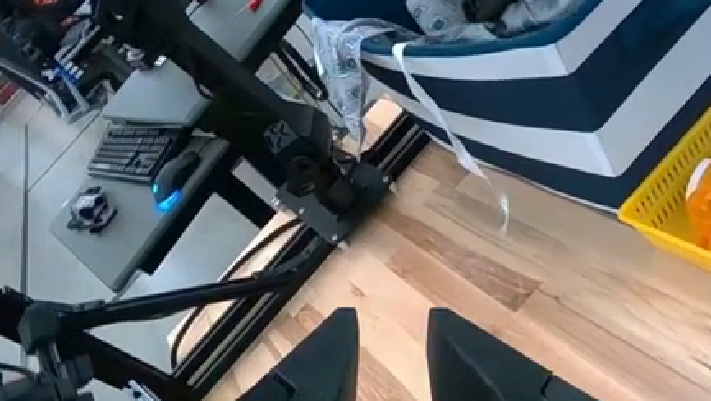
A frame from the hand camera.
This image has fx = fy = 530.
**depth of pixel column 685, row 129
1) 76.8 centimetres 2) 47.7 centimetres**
2

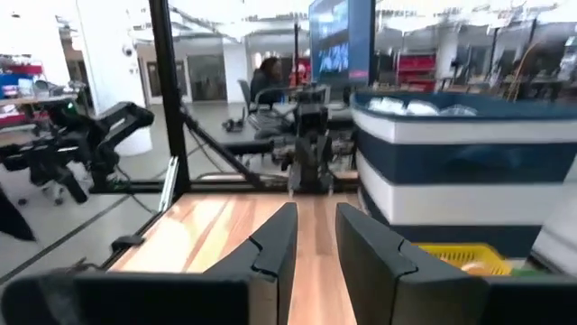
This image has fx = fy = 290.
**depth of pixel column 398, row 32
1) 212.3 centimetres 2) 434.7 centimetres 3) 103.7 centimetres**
2

